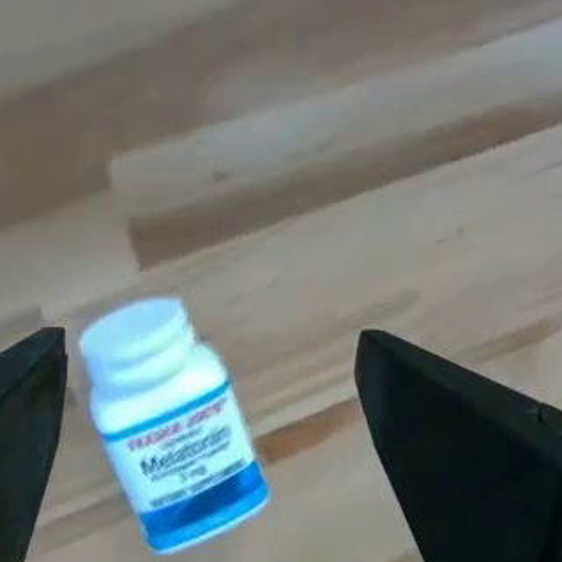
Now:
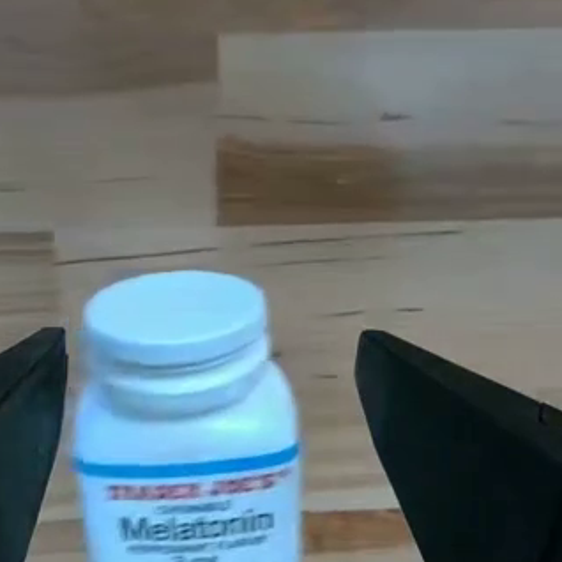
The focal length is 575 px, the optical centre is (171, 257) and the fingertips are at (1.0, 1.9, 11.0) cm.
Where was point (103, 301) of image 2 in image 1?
[87, 336]
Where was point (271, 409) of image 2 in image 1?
[206, 365]
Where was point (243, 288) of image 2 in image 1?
[168, 303]
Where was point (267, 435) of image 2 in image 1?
[208, 380]
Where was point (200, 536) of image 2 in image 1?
[190, 455]
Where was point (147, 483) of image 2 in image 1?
[148, 432]
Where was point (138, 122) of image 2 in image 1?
[73, 225]
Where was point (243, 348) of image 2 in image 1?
[179, 335]
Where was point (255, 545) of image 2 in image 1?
[223, 450]
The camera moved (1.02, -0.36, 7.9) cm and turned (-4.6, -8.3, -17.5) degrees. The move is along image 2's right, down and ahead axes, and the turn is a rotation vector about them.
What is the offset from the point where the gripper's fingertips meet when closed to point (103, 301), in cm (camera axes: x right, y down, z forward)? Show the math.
In image 1: (87, 336)
Lens distortion: small
With the camera's turn undone = (87, 336) rotated by (4.6, 8.3, 17.5) degrees = (157, 274)
Parallax in x = 157 - 103 = 54 px
Pixels from centre = 157 - 171 = -14 px
Depth = (focal length · move right - pixels from centre · move ahead) / parallax = (575 · 1.02 - (-14) · 7.9) / 54 = (586.5 - (-110.6)) / 54 = 697.1 / 54 = 12.9 cm
Right of the camera = (x - centre x) · depth / focal length = (103 - 171) · 12.9 / 575 = -1.5 cm
Down from the camera = (y - centre y) · depth / focal length = (301 - 257) · 12.9 / 575 = 1.0 cm
Offset = (right, down, depth) - fingertips = (-1.5, 1.0, 12.9) - (1.0, 1.9, 11.0) = (-2.5, -0.9, 1.9) cm
Between the fingers? no
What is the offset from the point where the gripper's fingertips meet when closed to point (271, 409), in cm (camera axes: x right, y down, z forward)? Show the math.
In image 1: (206, 365)
Lens distortion: small
With the camera's turn undone = (206, 365) rotated by (4.6, 8.3, 17.5) degrees = (261, 338)
Parallax in y = 338 - 409 = -71 px
Pixels from centre = 338 - 257 = 81 px
Depth = (focal length · move down - pixels from centre · move ahead) / parallax = (575 · (-0.36) - 81 · 7.9) / (-71) = (-207 - 639.9) / (-71) = -846.9 / (-71) = 11.9 cm
Right of the camera = (x - centre x) · depth / focal length = (271 - 171) · 11.9 / 575 = 2.1 cm
Down from the camera = (y - centre y) · depth / focal length = (409 - 257) · 11.9 / 575 = 3.1 cm
Offset = (right, down, depth) - fingertips = (2.1, 3.1, 11.9) - (1.0, 1.9, 11.0) = (1.1, 1.2, 0.9) cm
Between the fingers? maybe
